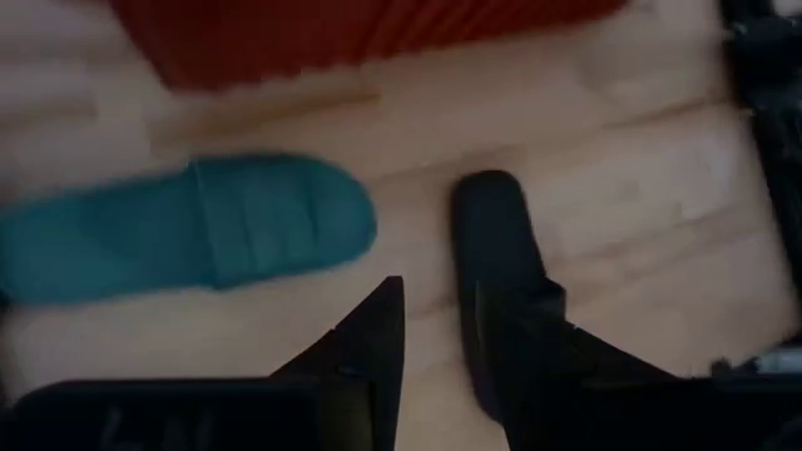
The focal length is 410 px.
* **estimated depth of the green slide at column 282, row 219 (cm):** 30
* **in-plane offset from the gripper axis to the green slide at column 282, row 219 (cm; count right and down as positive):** -10, 4
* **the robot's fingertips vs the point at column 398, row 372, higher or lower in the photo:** higher
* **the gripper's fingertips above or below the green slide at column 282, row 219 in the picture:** below
